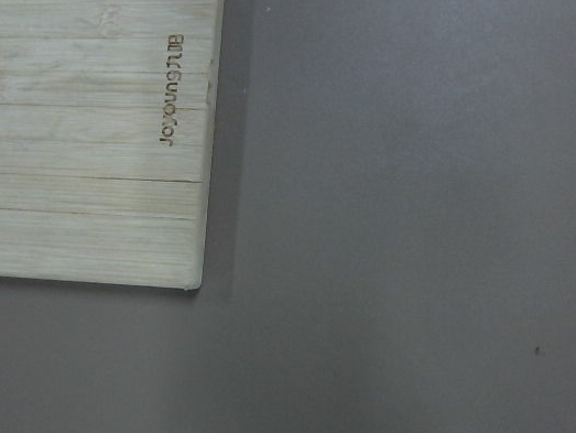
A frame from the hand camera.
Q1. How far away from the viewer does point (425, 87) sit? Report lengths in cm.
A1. I'd say 31.1 cm.

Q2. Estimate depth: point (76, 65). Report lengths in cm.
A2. Its depth is about 32.9 cm.

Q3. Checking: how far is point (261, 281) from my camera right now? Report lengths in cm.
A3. Estimated at 31.3 cm.

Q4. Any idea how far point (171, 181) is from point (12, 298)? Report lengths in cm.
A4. I'd say 13.5 cm.

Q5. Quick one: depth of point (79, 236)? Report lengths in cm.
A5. It's roughly 31.7 cm from the lens.

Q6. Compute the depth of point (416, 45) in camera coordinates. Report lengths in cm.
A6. Maybe 31.4 cm.

